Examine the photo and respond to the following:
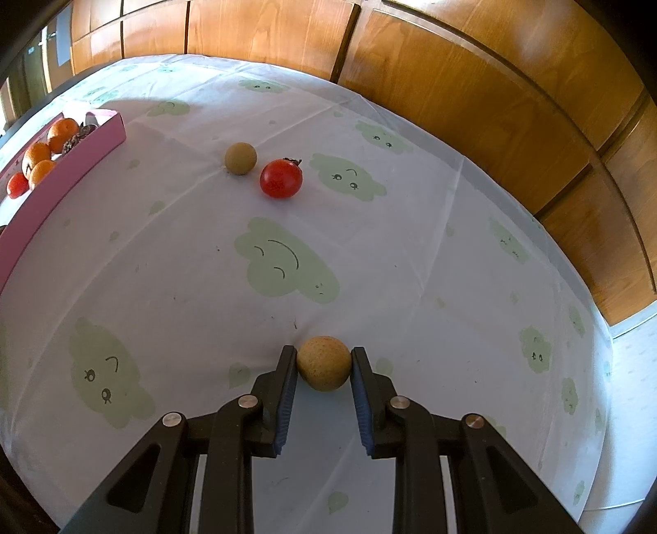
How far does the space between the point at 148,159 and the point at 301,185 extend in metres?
0.132

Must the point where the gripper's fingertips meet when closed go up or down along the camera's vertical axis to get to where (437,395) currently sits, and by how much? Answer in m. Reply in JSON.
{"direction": "down", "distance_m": 0.029}

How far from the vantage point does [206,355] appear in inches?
4.36

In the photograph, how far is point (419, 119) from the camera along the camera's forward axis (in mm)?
282

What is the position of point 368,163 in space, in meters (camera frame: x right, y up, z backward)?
(0.041, 0.111, -0.205)

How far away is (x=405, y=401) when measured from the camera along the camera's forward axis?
0.077 metres

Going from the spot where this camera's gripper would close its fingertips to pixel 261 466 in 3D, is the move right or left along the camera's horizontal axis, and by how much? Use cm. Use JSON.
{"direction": "left", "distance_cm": 3.0}

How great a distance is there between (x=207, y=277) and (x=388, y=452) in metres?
0.119

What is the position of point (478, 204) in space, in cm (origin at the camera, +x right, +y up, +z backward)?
(17.2, 9.1, -23.1)

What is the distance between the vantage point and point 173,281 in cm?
12.0

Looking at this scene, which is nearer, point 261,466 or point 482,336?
point 261,466

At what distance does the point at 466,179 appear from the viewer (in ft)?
0.808

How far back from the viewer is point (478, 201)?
0.234 m

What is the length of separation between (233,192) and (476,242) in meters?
0.209

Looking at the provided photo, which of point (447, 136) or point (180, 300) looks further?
point (447, 136)

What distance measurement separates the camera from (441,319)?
0.155 m

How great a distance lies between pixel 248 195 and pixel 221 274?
61 millimetres

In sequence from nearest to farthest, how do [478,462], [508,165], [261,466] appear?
1. [478,462]
2. [261,466]
3. [508,165]

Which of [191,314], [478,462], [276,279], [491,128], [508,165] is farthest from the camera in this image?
[508,165]

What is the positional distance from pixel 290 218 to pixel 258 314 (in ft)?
0.220

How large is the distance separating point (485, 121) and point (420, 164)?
0.484 ft

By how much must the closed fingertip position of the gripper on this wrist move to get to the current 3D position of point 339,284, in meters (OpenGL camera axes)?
(0.008, 0.038, -0.017)

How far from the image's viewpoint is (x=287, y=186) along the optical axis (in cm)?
15.1

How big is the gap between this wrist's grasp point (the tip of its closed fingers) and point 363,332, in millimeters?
25

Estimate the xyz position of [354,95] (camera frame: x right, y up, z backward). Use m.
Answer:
(0.043, 0.263, -0.272)

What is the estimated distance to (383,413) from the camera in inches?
2.88
